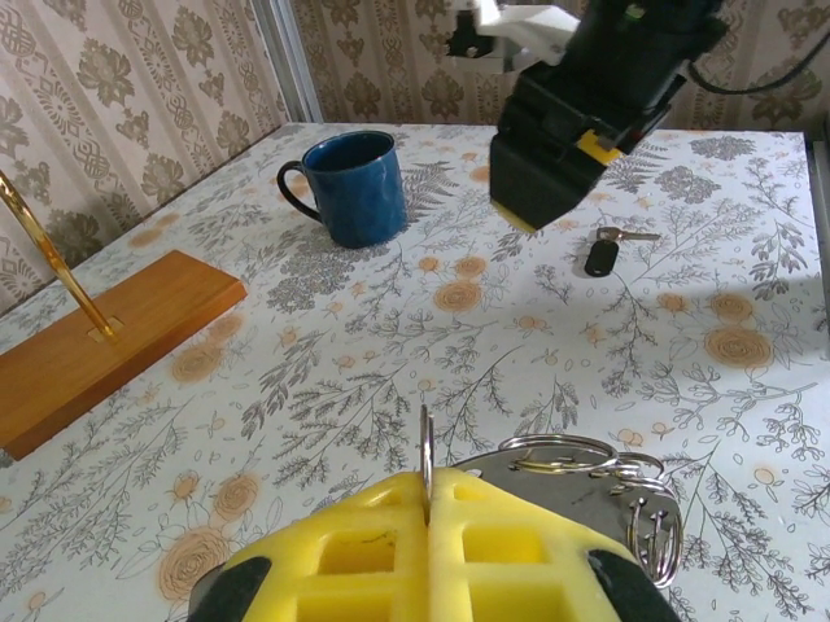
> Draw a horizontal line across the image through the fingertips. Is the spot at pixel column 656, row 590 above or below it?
Below.
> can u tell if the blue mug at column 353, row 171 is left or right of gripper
Left.
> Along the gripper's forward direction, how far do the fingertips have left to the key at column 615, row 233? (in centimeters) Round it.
36 centimeters.
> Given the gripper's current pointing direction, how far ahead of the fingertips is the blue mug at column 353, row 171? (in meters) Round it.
0.38 meters.
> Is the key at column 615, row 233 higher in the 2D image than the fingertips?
Yes.
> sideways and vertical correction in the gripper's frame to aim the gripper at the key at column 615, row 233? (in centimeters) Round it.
17 centimeters right, 6 centimeters down.
